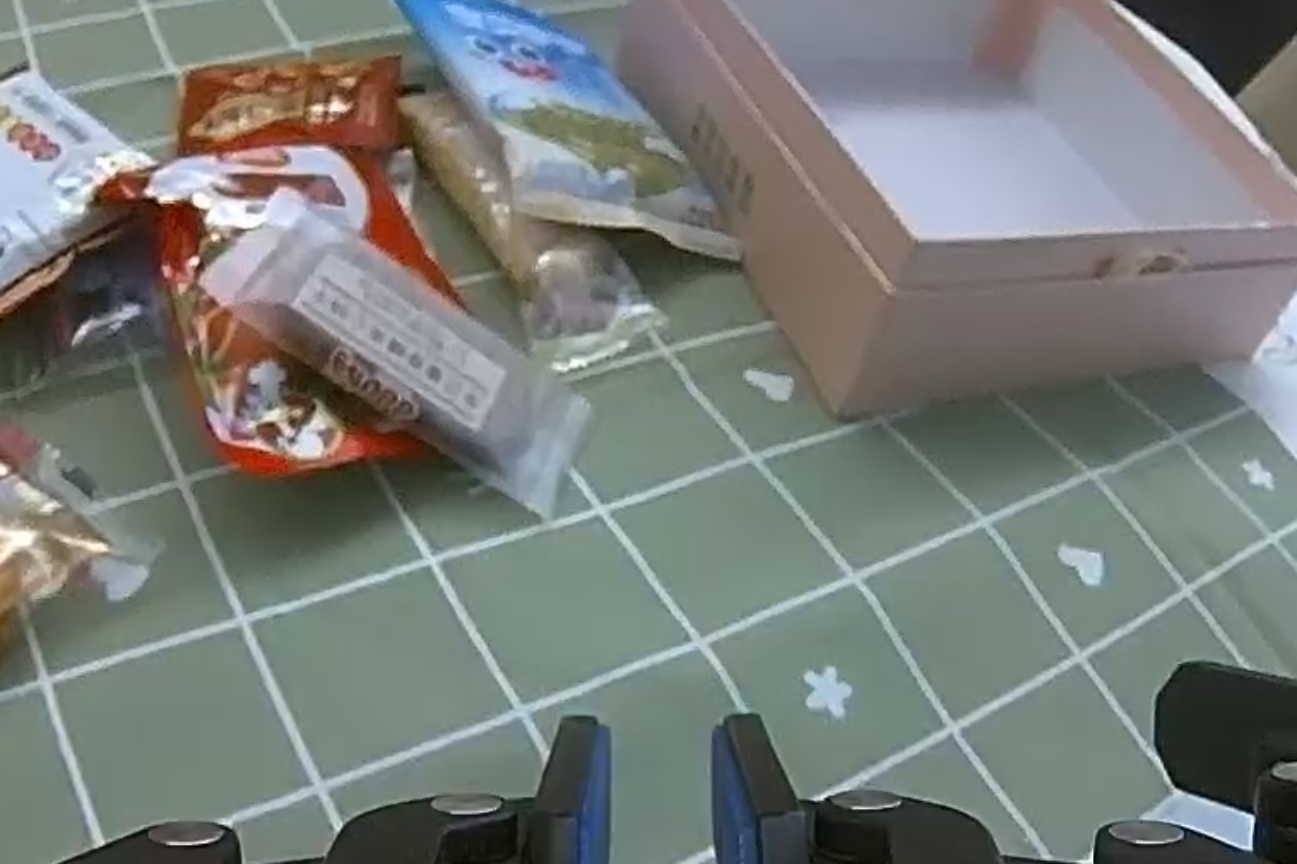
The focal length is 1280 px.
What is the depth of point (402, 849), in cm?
9.2
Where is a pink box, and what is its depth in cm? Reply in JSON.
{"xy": [971, 182], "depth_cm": 49.5}
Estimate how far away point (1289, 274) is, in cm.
42.7
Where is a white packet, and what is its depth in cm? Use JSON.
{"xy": [305, 283], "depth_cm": 31.8}
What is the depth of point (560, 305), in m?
0.37
